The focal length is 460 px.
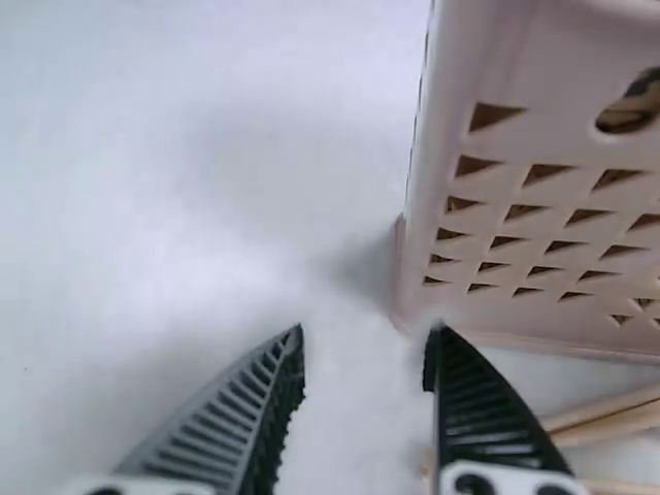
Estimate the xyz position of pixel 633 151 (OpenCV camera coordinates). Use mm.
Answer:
(61, -20, 94)

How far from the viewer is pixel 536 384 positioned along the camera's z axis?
18.9 centimetres

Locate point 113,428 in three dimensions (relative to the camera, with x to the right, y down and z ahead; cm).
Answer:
(-8.8, 7.3, 19.0)

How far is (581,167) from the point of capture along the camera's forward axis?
10.0 centimetres

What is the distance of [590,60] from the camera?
78 mm

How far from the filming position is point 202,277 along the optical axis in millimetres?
225

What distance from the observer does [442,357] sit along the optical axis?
0.11m

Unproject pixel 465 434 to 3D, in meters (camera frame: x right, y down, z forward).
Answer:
(0.024, 0.033, 0.084)

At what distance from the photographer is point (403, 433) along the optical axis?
184 millimetres

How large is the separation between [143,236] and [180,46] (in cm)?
15.4

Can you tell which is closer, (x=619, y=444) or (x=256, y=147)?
(x=619, y=444)

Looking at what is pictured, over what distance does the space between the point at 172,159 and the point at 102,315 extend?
9.6 cm

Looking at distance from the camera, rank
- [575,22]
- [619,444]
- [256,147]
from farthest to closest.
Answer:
[256,147] → [619,444] → [575,22]

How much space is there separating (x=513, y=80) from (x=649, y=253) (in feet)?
0.24

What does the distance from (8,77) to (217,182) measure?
0.596 feet

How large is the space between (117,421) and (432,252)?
0.15 m

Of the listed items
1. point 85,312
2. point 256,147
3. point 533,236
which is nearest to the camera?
point 533,236

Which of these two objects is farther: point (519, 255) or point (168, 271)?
point (168, 271)

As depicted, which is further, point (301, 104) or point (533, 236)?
point (301, 104)

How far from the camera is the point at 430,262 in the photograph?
0.491ft

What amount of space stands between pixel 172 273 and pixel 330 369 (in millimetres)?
91

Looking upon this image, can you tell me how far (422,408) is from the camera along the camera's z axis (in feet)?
0.62

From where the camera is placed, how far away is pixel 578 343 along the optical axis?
0.19 metres
